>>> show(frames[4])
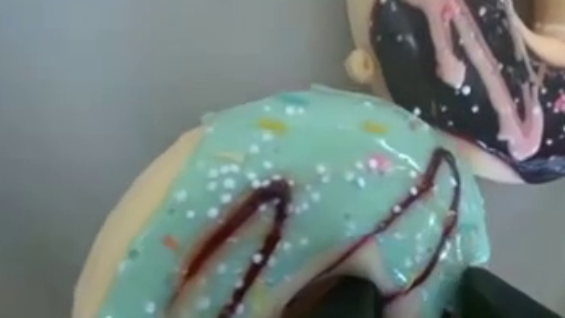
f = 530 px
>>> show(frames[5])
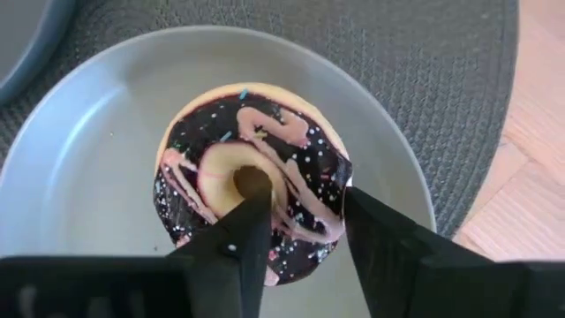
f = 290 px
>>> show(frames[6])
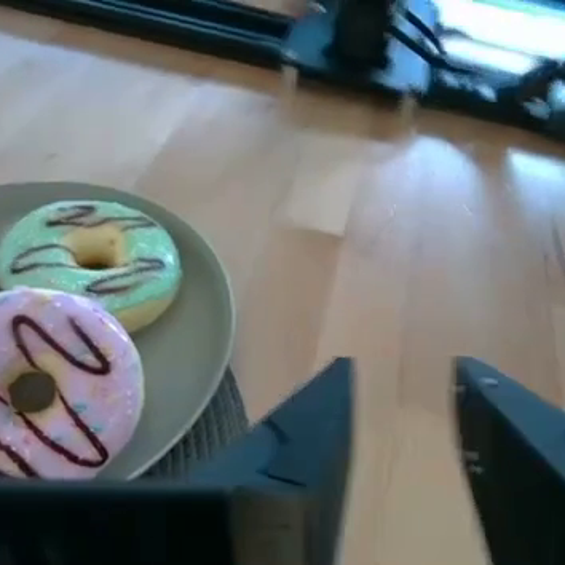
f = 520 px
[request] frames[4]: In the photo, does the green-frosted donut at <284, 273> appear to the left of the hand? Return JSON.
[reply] {"answer": true}
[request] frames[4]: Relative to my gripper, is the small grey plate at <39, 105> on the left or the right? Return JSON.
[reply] {"answer": "left"}
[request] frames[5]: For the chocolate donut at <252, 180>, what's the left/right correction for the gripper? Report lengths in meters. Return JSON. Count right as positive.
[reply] {"right_m": -0.022}
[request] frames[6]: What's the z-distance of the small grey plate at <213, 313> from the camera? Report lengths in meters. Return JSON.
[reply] {"answer_m": 0.270}
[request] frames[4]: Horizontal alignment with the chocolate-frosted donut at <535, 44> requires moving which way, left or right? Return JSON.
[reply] {"answer": "right"}
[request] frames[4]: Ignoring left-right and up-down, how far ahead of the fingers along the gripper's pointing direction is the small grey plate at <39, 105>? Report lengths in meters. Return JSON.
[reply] {"answer_m": 0.007}
